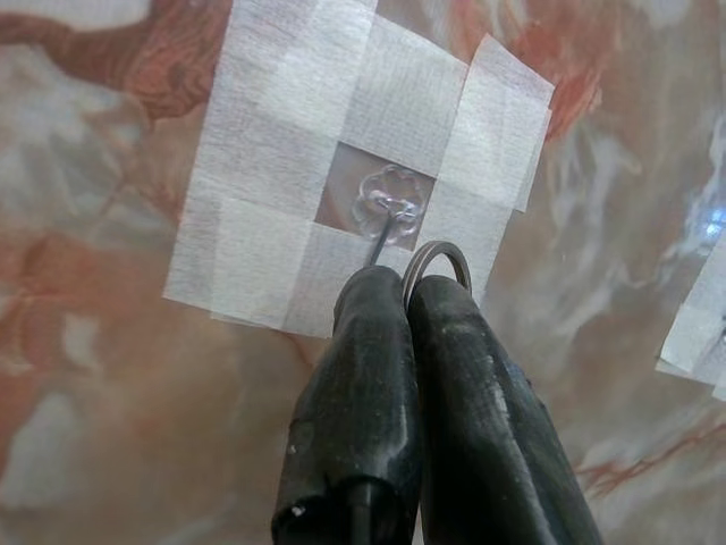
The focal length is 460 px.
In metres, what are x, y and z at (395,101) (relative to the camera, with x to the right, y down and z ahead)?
(0.009, -0.047, 0.130)

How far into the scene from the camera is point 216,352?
5.13 inches

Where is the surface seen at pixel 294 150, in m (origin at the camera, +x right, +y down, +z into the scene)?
(-0.018, -0.031, 0.123)

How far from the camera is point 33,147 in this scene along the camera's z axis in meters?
0.104

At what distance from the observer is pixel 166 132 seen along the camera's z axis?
0.368ft

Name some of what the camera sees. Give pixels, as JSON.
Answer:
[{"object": "clear hook", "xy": [387, 215]}, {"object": "thin metal key ring", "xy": [437, 260]}]

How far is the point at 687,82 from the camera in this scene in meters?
0.172

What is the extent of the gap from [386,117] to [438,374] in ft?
0.286

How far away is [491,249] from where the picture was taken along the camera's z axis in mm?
155

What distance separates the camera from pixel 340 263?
13.6 centimetres

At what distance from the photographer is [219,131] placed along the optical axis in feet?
0.379

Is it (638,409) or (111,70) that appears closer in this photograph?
(111,70)

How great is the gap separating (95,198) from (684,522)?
0.325 m

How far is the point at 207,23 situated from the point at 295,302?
75 mm

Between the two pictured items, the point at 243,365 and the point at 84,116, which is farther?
the point at 243,365

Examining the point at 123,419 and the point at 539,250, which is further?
the point at 539,250

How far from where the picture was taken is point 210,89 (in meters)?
0.112

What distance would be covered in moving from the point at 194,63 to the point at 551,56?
10.8 cm
